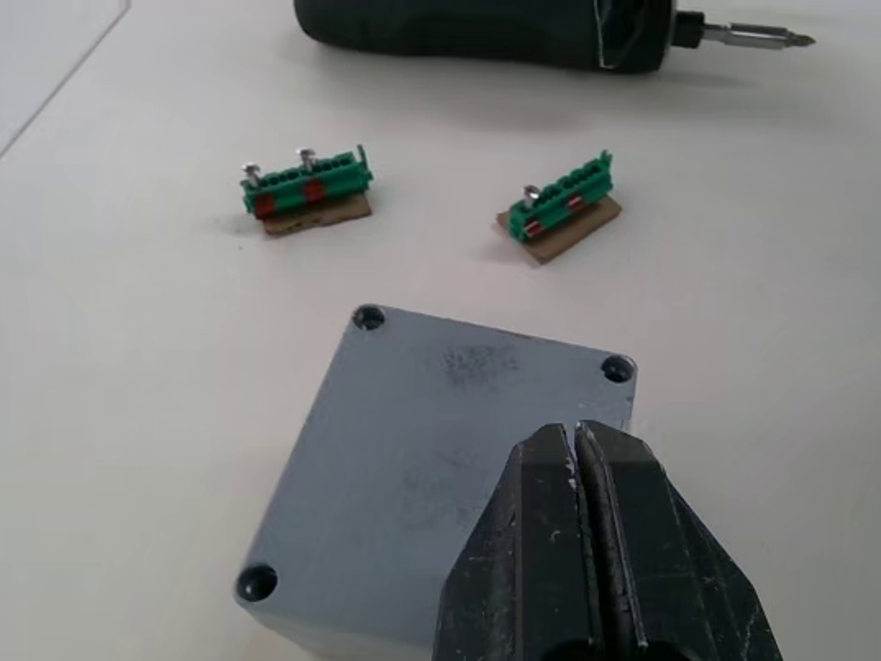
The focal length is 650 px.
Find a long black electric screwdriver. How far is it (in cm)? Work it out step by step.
Pixel: (476, 23)
Edge pixels: (312, 36), (809, 36)
Span in pixels = 809 - 312 = 497 px
Physical span ≈ 22.3 cm
Depth = focal length * physical span / span in pixels = 650 * 22.3 / 497 = 29.2 cm
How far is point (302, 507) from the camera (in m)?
0.124
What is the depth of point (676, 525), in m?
0.068
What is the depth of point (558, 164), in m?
0.257
